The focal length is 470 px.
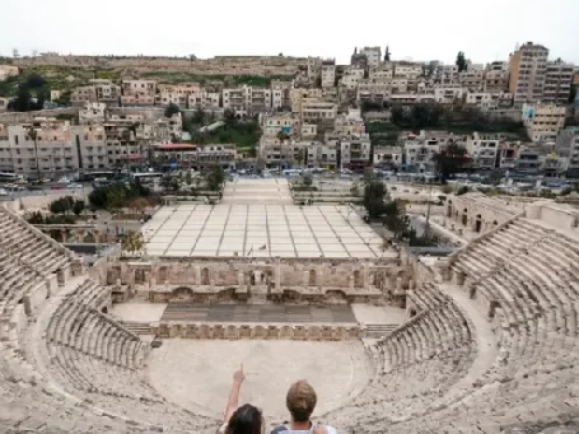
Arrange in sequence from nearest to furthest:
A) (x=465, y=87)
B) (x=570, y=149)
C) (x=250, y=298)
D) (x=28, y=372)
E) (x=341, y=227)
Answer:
(x=28, y=372) → (x=250, y=298) → (x=341, y=227) → (x=570, y=149) → (x=465, y=87)

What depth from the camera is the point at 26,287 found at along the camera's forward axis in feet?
51.6

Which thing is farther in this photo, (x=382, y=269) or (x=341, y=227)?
(x=341, y=227)

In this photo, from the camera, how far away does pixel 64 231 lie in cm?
2974

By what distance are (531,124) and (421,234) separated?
1794 inches

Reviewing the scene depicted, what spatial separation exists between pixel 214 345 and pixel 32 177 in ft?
126

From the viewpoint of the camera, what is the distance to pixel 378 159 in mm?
61328

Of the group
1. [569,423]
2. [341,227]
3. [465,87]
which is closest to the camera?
[569,423]

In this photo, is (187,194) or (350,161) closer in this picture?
(187,194)

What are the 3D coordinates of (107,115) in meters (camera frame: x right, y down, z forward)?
(-26.33, -14.66, 66.66)

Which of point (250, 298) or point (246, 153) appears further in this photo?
point (246, 153)

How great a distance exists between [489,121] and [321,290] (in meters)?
60.3

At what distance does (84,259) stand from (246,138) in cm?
5117

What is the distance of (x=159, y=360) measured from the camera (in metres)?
16.5

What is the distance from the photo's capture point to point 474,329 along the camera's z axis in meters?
15.1

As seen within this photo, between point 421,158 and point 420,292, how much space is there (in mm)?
43632

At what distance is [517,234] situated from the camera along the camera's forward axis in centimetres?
2016

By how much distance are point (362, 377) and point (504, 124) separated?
66406mm

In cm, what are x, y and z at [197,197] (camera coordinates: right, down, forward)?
(-860, -176, 4333)

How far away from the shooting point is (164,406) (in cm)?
1125

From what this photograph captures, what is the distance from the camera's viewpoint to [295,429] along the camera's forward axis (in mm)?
3587

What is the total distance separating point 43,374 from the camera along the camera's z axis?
1049 cm

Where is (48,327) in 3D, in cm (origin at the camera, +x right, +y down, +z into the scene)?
(-763, 351, 1427)
